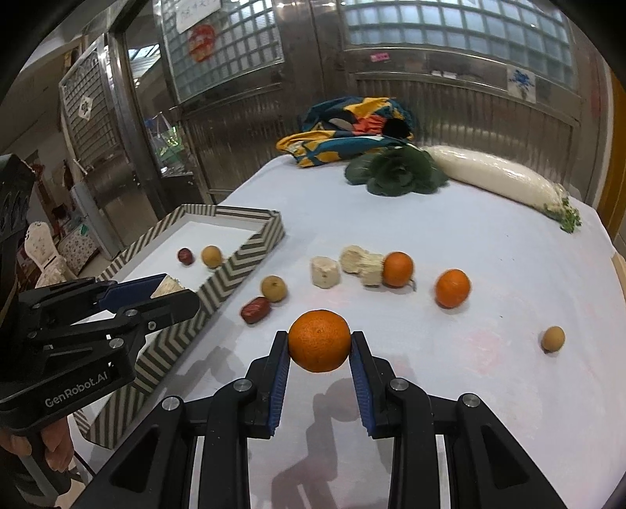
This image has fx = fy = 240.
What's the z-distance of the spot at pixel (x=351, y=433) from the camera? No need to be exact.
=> 0.14 metres
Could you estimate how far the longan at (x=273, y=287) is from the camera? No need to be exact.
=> 0.22 metres
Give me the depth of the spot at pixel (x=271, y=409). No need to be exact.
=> 0.07 metres
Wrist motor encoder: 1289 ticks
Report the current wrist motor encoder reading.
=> 1289 ticks
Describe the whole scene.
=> A table with a white cover holds small fruits, pale cubes, a leafy green vegetable, a long white radish and a colorful bundled cloth. A striped-edged tray sits on the left, with a second black gripper reaching over it, while the gripper in front holds an orange fruit. Behind the table are metal doors with patterned glass panels.
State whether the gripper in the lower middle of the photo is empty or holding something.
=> Holding something
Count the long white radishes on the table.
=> There is one long white radish.
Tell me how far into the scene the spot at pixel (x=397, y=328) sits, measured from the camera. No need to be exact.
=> 0.19 metres
